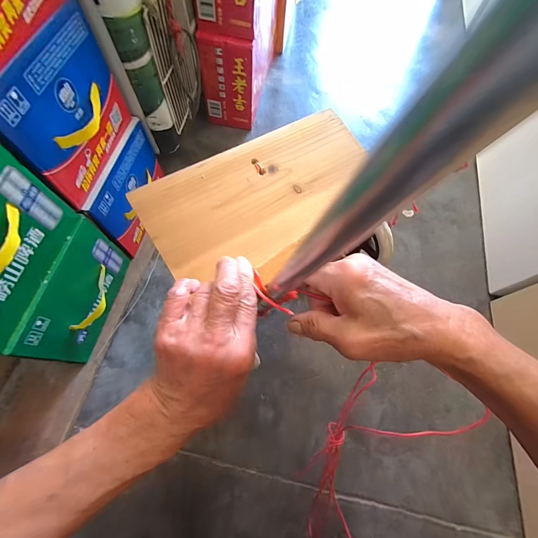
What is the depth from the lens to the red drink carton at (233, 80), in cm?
72.0
